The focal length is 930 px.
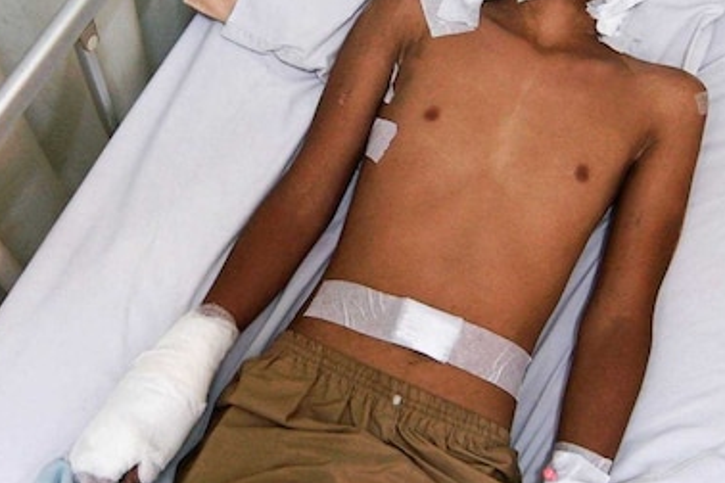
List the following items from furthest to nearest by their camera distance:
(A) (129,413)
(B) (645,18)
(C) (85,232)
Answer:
(B) (645,18) → (C) (85,232) → (A) (129,413)

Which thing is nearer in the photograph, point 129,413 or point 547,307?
point 129,413

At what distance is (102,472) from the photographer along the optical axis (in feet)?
4.06

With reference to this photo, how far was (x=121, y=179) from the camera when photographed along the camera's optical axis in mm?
1554

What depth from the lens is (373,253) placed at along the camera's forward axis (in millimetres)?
1495

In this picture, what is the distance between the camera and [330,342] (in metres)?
1.44

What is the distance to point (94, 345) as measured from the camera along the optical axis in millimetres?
1415

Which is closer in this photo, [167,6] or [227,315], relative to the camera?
[227,315]

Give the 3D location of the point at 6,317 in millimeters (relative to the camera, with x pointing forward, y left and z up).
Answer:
(1400, 547, -116)

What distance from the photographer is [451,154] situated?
1.54 meters

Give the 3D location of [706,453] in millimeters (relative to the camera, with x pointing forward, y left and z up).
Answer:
(1457, -501, -307)

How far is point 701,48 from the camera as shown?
175 cm

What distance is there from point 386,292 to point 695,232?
1.81 ft

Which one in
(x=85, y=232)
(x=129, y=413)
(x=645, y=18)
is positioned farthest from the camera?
(x=645, y=18)

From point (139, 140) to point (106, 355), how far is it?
0.39 metres

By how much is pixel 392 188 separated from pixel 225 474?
52 cm

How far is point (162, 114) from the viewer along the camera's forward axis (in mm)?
1627

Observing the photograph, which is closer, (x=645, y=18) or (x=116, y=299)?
(x=116, y=299)

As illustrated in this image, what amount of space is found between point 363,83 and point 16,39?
583 mm

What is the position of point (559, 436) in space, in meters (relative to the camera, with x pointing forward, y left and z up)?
(1.48, -0.29, -0.29)

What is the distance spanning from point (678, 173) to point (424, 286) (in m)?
0.47

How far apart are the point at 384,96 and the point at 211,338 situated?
53 cm

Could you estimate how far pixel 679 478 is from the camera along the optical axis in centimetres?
145
